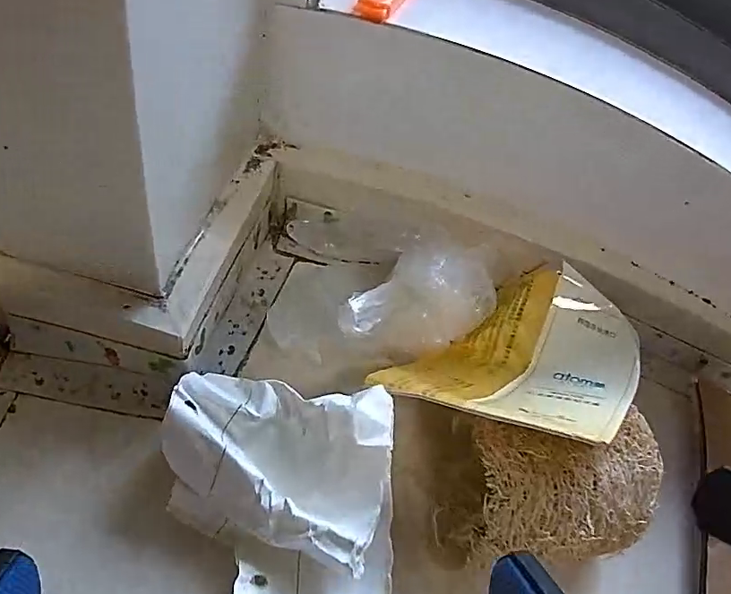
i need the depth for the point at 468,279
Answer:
211 mm
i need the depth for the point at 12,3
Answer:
101 mm
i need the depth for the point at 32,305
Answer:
182 mm
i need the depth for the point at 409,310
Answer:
202 mm
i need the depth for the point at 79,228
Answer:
164 mm
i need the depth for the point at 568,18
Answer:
263 mm
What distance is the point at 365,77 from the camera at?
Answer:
217 mm
